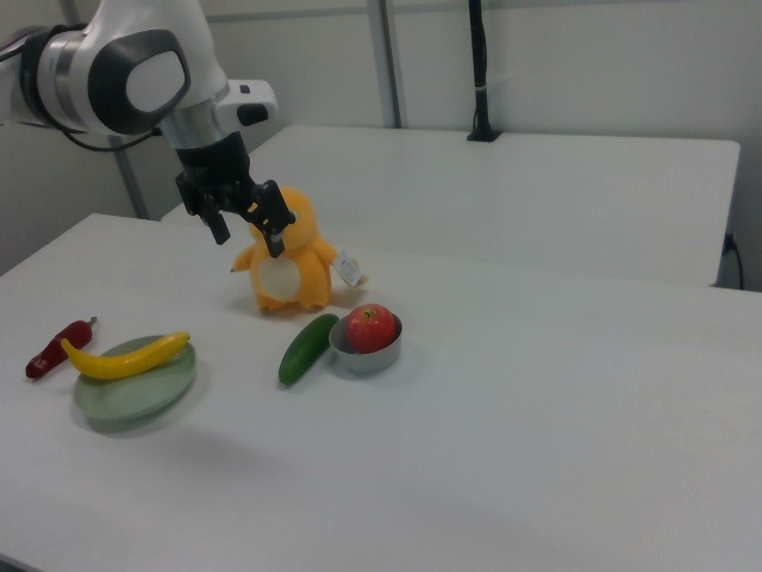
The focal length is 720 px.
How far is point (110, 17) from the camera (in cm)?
66.9
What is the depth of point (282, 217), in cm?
85.9
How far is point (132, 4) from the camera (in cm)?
67.6
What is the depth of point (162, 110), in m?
0.697
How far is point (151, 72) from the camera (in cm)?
67.4
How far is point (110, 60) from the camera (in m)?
0.649
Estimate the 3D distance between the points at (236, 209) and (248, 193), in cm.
2.9
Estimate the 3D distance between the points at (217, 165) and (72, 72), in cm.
18.9
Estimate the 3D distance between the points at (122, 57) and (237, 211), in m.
0.244
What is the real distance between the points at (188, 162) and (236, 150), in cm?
5.4
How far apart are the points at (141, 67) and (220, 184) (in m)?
0.184
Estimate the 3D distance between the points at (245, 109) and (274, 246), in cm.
17.6
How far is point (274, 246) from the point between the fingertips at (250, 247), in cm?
5.4
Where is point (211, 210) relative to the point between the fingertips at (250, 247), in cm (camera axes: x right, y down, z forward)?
-4.1, -4.3, -3.7
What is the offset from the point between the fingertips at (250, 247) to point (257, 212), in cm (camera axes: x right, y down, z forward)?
2.0, -3.8, -6.3
